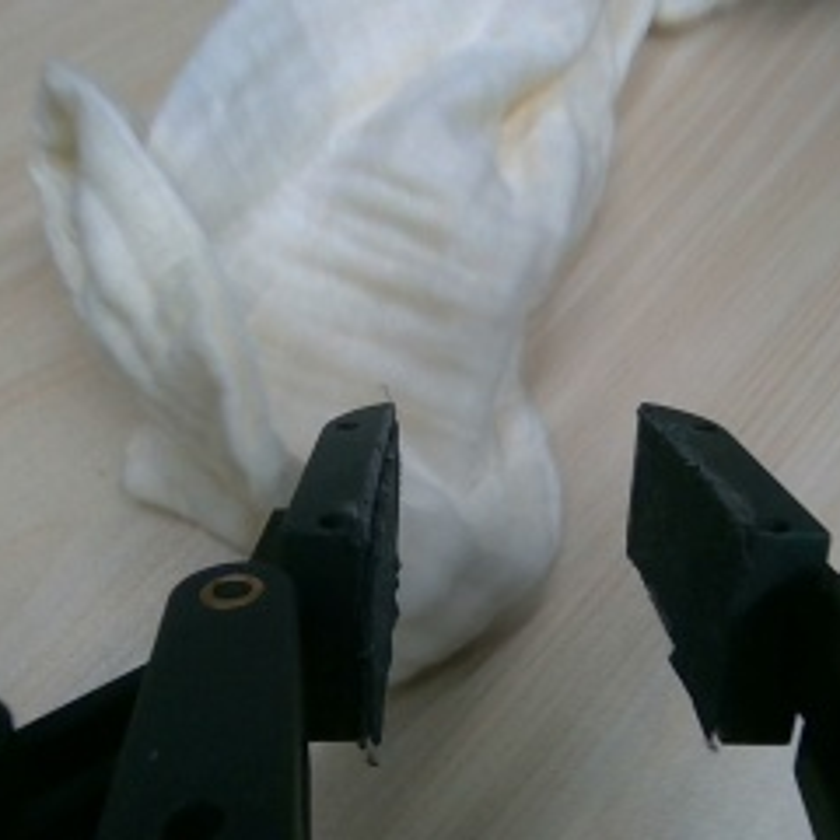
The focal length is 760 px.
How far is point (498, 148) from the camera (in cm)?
16.6
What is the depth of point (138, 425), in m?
0.148
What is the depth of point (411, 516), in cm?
11.7
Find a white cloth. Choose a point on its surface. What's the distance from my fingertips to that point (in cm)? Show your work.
Where the fingertips would meet: pixel (516, 470), depth: about 11.4 cm
White cloth: pixel (309, 246), depth: about 15.4 cm
Forward = object depth - fingertip depth = 15.4 - 11.4 = 4.0 cm
Right of the fingertips: about -3.8 cm
Down from the fingertips: about -4.3 cm
Total distance = sqrt(forward^2 + right^2 + down^2) = sqrt(4.0^2 + (-3.8)^2 + (-4.3)^2) = 7.0 cm
